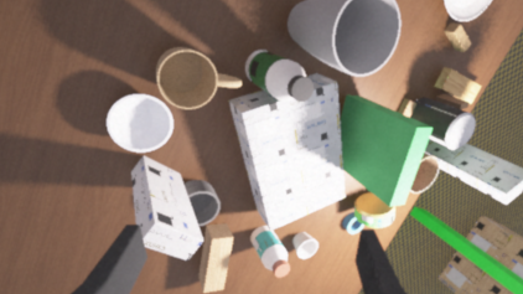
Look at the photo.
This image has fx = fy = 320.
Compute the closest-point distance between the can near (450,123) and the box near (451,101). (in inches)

0.4 inches

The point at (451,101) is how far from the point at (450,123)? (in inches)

3.9 inches

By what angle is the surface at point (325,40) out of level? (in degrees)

88 deg

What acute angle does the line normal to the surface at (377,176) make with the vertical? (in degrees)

90 deg

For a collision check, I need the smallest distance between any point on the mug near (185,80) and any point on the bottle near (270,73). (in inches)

0.8 inches

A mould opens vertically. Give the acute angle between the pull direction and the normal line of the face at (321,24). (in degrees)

87 deg

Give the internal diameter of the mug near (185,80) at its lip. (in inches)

2.7 inches

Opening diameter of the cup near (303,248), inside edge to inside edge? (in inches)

1.7 inches

